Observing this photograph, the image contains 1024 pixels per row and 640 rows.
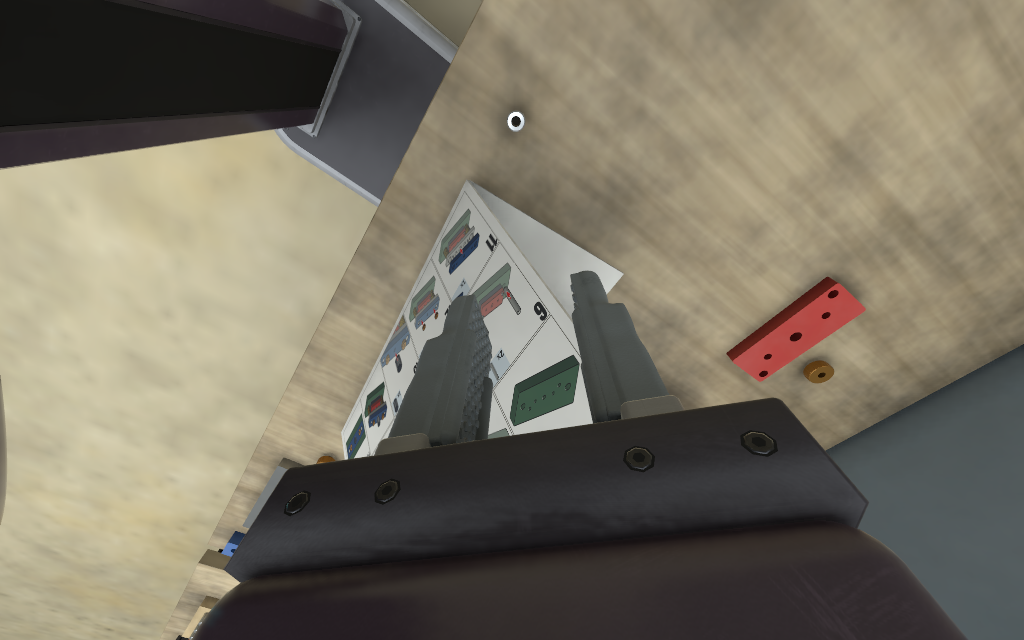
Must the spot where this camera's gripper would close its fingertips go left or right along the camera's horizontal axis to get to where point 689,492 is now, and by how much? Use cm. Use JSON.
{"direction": "right", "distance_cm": 1.8}

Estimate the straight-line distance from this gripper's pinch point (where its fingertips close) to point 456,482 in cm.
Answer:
9.8

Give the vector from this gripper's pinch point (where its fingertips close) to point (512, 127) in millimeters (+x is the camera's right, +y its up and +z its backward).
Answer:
(-7, 161, -156)

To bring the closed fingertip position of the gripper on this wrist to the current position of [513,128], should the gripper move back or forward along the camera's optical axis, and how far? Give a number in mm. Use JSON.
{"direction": "forward", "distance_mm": 157}

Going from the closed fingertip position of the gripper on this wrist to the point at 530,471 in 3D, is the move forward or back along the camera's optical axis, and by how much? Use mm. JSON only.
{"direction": "back", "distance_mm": 93}

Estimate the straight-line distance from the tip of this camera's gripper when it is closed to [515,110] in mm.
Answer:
232

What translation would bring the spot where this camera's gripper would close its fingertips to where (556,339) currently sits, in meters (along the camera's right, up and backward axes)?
(0.022, -0.016, -0.080)

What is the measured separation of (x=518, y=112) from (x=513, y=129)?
0.013 metres

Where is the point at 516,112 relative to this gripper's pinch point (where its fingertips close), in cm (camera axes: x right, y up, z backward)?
(-0.3, 17.1, -15.0)

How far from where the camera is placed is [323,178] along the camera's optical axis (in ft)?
3.694

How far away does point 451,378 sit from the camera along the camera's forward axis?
104 mm

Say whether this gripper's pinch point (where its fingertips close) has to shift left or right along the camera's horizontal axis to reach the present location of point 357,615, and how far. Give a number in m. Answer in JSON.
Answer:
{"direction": "left", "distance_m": 0.027}

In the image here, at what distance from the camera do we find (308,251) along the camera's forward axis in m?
1.257

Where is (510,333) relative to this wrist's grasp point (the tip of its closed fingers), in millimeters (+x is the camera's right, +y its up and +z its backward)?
(-8, -13, -116)

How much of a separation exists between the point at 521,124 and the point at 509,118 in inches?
0.44

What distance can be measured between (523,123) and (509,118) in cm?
1.2

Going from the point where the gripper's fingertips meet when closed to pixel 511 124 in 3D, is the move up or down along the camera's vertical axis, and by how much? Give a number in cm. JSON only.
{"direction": "up", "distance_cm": 16.3}

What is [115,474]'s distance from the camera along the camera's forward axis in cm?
198.9

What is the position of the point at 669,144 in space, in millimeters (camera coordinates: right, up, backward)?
(144, 160, -331)

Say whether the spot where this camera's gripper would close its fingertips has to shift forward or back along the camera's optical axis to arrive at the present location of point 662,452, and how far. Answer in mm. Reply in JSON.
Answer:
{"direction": "back", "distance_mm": 96}
